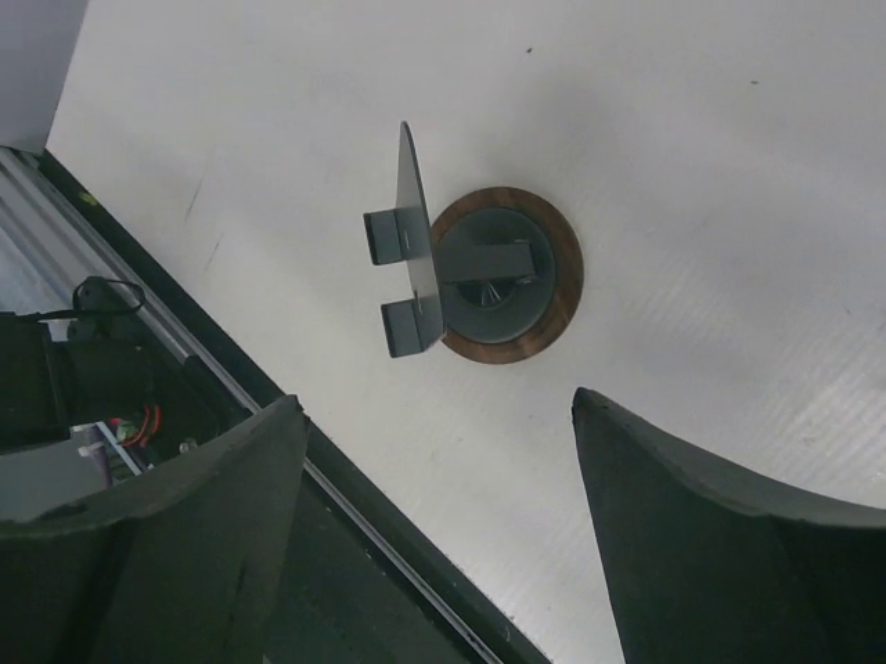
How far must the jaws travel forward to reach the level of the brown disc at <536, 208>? 14.4 cm.
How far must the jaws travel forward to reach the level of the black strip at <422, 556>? 2.3 cm.
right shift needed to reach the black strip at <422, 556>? No.
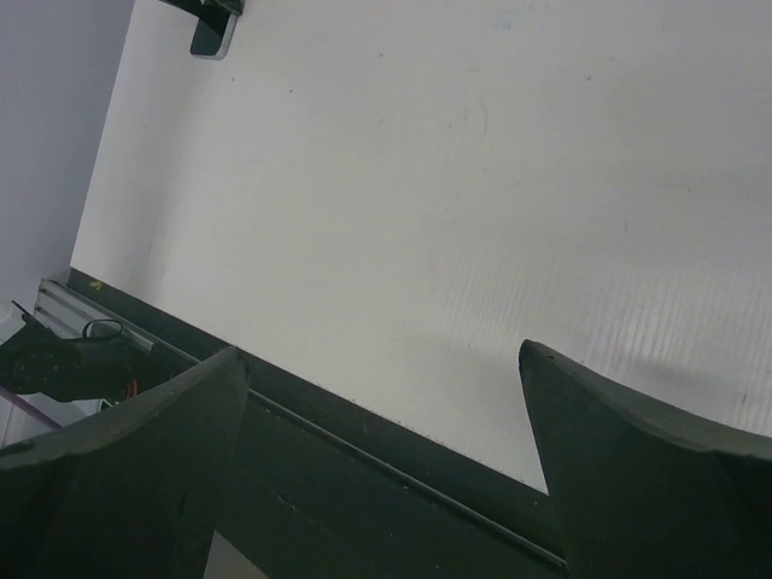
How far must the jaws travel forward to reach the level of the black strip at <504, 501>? 0.6 cm.
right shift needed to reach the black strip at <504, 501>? Yes.
